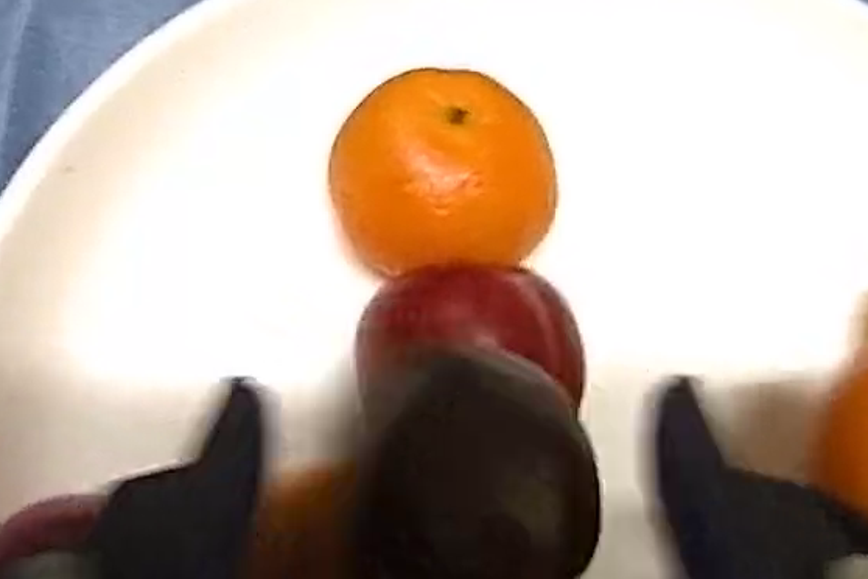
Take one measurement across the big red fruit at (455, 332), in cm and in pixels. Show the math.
Actual size ≈ 3.7 cm
Edges: (358, 330), (581, 336)
Size in the image = √((581 - 358)² + (336 - 330)²) = 223 px
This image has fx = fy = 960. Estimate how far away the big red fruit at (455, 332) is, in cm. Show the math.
Depth = focal length · actual size / size in the image = 960 · 3.7 / 223 = 15.9 cm
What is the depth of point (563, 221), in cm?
20.6
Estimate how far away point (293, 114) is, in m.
0.20
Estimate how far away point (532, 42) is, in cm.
21.9
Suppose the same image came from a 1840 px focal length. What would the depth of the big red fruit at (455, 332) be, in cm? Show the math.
Depth = focal length · actual size / size in the image = 1840 · 3.7 / 223 = 30.5 cm
